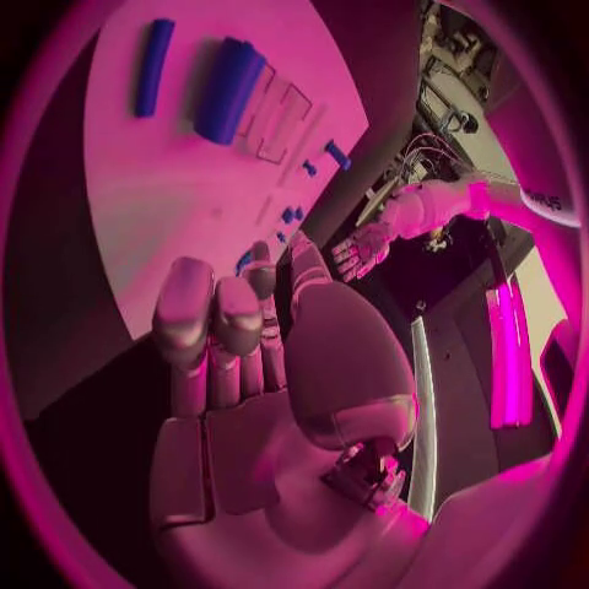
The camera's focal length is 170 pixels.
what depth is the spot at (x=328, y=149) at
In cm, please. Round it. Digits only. 21
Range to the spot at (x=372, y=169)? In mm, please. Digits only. 466
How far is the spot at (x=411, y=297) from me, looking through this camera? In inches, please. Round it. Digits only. 98
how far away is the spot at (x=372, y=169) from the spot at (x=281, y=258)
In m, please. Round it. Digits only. 0.40
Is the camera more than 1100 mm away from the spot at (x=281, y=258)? no
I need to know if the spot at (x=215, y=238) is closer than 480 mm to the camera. yes
